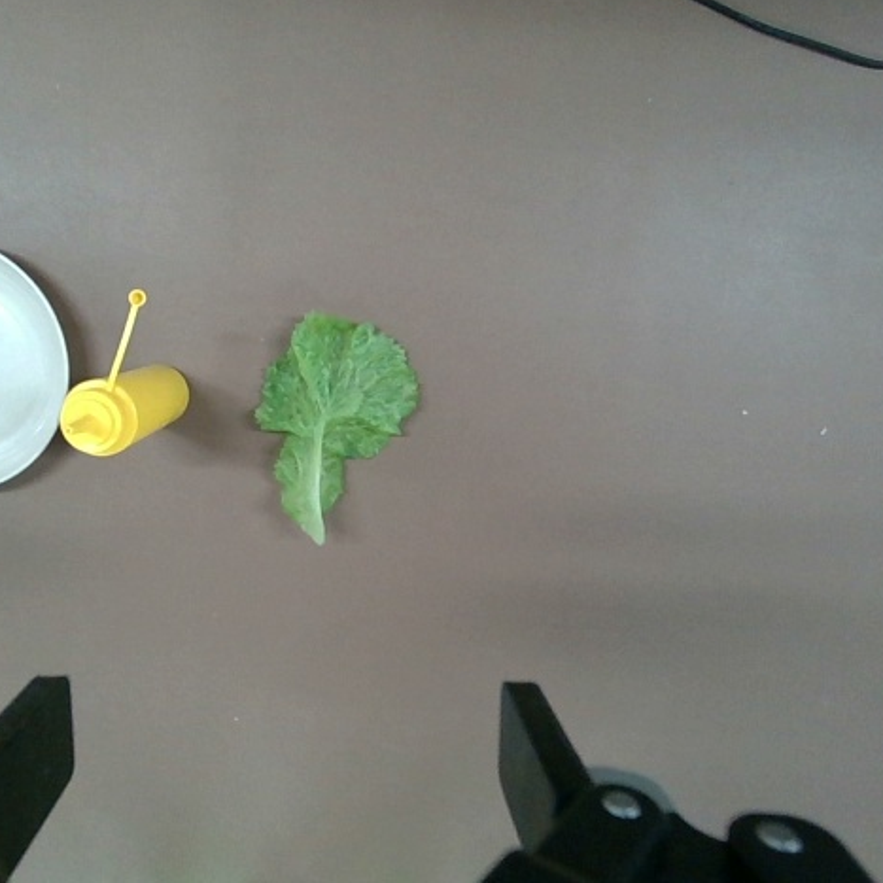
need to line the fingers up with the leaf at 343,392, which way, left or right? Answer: right
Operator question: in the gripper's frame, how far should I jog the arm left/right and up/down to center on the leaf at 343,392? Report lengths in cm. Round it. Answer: 2 right; 4 up
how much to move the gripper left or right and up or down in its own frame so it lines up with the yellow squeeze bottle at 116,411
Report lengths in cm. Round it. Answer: 12 left; 4 up
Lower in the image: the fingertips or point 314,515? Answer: the fingertips
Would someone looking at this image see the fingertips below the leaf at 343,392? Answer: yes
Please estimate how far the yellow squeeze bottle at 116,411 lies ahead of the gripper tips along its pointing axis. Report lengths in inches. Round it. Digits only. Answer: 11
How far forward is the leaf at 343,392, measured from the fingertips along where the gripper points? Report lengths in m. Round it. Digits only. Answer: 0.40
